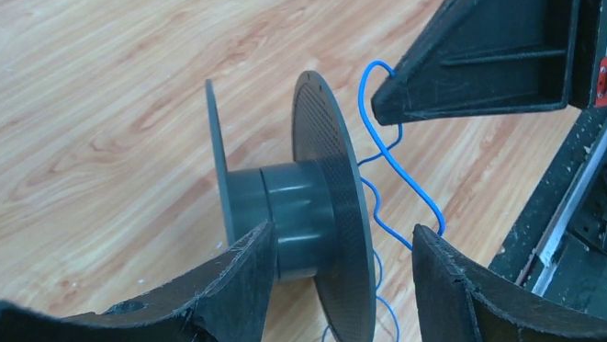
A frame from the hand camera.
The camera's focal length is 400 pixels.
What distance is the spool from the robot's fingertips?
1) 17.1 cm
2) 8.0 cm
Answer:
2
